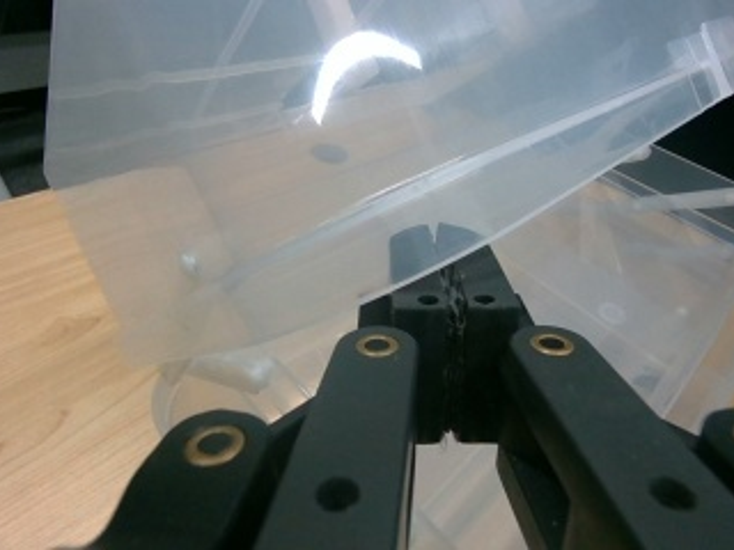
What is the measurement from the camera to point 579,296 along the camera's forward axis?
14.41 inches

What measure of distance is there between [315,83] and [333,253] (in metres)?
0.034

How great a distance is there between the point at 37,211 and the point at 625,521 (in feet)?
1.687

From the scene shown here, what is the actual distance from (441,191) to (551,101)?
0.040m

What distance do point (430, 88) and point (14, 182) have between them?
182.4 centimetres

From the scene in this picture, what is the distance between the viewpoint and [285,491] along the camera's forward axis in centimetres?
5.1

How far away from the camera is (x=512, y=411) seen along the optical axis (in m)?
0.078

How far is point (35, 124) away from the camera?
5.976 ft

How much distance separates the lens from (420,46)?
0.327ft

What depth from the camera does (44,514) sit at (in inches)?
10.52

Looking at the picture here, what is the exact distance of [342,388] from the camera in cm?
6.6

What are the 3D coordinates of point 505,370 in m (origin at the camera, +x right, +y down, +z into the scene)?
(0.022, 0.015, 0.076)

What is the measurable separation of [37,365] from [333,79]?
1.074 feet

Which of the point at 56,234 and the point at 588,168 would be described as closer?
the point at 588,168

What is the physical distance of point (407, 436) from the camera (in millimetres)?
57

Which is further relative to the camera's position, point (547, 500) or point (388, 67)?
point (388, 67)

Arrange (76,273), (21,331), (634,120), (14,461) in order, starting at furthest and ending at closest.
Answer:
(76,273)
(21,331)
(14,461)
(634,120)

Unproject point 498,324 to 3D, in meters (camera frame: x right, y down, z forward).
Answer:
(0.022, 0.008, 0.081)

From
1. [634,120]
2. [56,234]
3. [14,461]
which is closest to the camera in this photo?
[634,120]

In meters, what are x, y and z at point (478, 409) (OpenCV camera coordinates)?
(0.020, 0.024, 0.086)

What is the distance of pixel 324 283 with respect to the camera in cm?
9.6

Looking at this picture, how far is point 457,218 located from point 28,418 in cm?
31.9

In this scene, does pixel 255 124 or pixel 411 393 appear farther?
pixel 255 124
